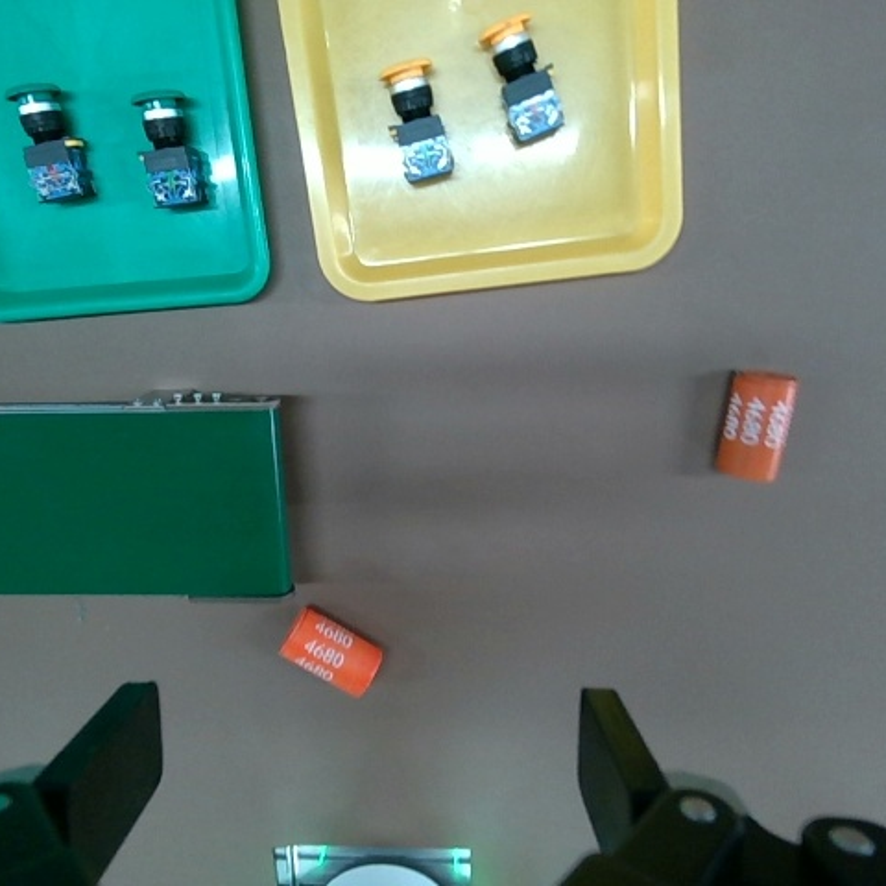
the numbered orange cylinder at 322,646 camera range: 61.6 cm
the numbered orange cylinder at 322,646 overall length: 8.2 cm
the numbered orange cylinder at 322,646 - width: 4.9 cm
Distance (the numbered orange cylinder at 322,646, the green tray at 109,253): 36.7 cm
